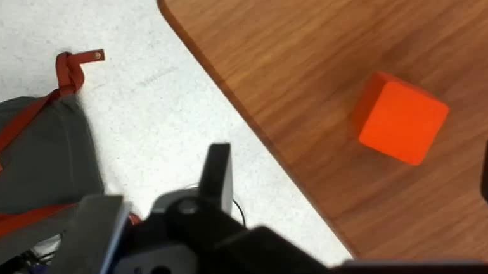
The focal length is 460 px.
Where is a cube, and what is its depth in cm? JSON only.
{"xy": [405, 124], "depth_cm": 19.2}
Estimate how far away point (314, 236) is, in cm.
101.8
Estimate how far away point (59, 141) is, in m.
0.934
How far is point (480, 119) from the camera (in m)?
0.226
